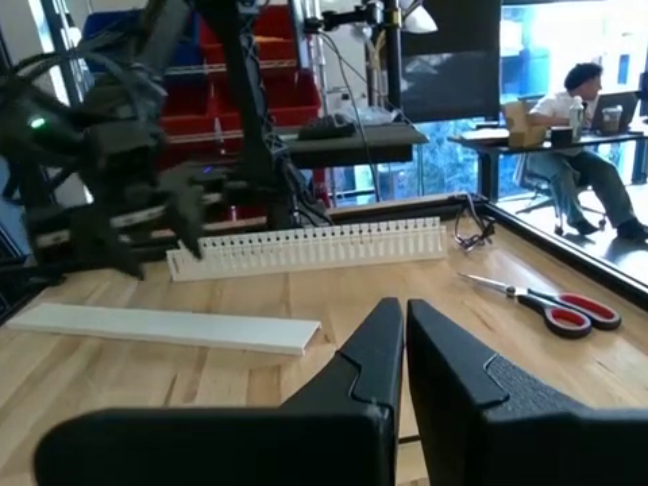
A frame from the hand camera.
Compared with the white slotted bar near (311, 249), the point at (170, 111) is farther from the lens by 2.02 m.
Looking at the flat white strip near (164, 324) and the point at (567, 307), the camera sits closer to the point at (567, 307).
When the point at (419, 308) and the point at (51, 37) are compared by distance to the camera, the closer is the point at (419, 308).
